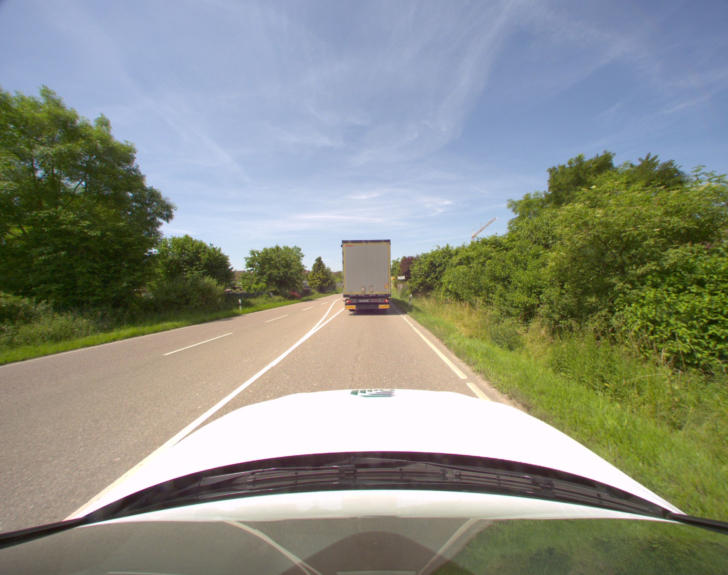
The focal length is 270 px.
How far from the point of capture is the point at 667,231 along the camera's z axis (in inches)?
224

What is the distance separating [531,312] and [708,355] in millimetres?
4786

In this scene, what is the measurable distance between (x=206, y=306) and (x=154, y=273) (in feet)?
16.3

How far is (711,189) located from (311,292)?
158ft

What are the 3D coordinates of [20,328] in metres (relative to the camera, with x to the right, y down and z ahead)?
(-11.07, 1.35, 8.66)

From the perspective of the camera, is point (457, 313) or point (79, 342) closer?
point (79, 342)

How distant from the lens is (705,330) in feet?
14.4

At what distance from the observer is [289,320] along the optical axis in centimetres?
1282

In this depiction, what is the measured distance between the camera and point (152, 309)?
14767 mm

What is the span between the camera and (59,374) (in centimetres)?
525

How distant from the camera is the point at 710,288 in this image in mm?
4648

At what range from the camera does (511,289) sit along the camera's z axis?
9925mm

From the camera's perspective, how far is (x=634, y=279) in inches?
230

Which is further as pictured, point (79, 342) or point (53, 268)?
point (53, 268)

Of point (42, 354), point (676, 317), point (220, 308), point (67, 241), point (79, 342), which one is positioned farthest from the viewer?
point (220, 308)

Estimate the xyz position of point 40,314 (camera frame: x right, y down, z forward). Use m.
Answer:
(-12.14, 1.04, 10.07)

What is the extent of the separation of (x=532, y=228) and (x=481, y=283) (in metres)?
3.36

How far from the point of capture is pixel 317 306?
21503mm

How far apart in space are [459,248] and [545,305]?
1661cm

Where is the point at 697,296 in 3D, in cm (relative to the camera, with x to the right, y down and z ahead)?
(573, 19, 475)

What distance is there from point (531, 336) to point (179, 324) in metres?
13.9

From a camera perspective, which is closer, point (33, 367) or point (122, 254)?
point (33, 367)

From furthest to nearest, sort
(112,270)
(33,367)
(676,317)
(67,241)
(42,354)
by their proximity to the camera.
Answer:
(112,270) → (67,241) → (42,354) → (33,367) → (676,317)
